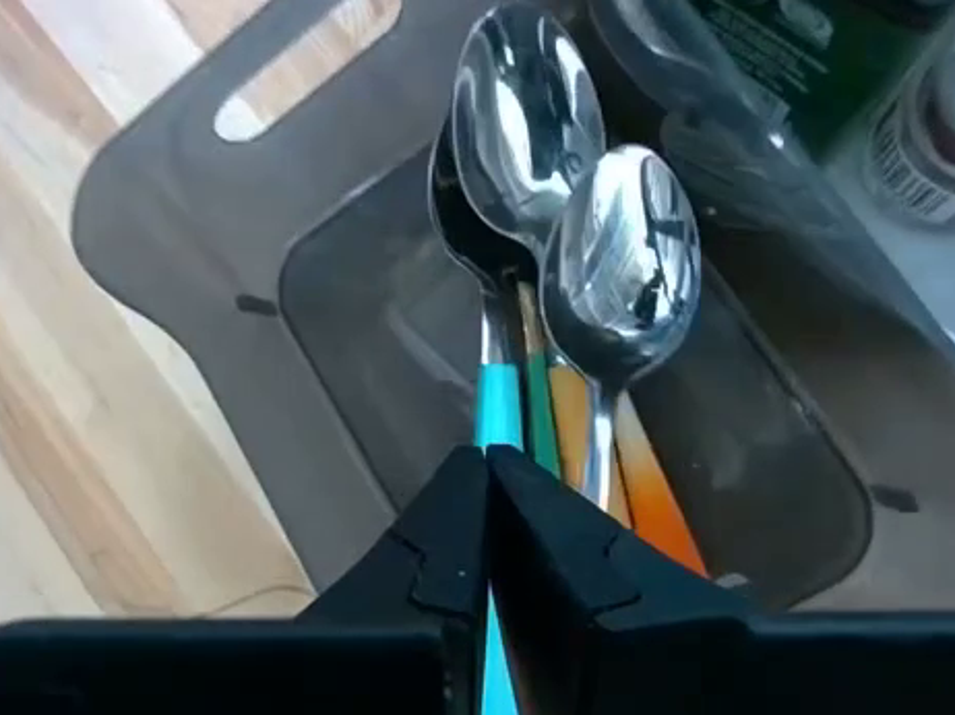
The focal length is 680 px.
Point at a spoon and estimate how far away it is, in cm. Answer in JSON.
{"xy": [623, 265], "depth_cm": 15.2}
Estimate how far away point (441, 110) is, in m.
0.225
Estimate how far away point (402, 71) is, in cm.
23.0
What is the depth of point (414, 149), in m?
0.226
